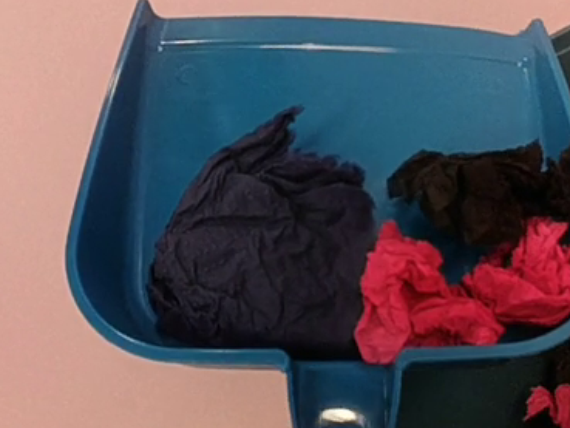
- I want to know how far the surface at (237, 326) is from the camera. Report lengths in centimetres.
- 10.9 centimetres, roughly.
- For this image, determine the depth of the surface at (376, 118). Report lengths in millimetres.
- It's roughly 146 millimetres from the lens.
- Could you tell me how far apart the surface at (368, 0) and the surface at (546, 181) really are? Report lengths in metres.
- 0.328 metres
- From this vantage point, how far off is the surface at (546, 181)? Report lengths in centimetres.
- The depth is 11.2 centimetres.
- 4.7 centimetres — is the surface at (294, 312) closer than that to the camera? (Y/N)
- N.
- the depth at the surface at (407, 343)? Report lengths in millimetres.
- That's 97 millimetres.
